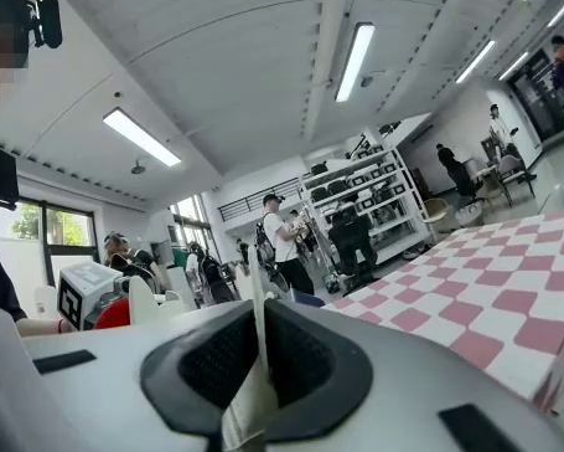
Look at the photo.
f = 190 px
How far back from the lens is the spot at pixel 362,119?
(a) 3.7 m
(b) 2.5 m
a
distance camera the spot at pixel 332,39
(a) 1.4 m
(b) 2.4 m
a
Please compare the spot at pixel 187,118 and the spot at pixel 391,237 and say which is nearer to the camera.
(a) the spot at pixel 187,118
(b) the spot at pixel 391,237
a
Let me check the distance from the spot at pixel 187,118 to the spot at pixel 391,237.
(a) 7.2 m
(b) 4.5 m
b
